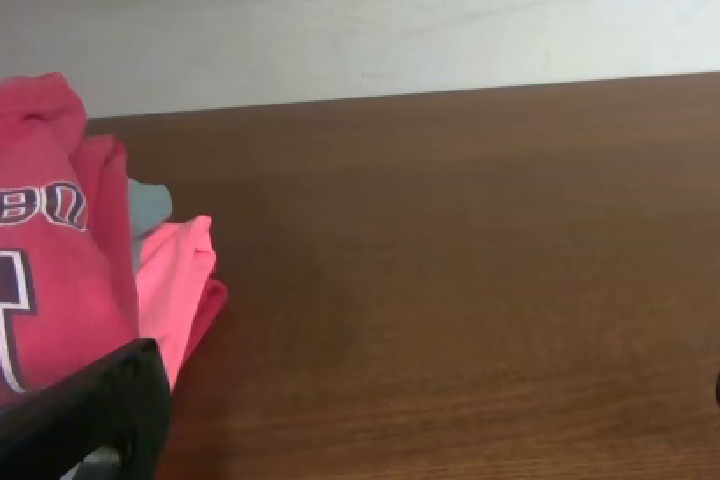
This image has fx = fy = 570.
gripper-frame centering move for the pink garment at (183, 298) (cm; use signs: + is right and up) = (-14.9, -13.7)
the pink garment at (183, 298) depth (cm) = 32.1
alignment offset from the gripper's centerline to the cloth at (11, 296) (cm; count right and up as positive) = (-15.2, -5.6)
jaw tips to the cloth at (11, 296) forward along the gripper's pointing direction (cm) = 8.6
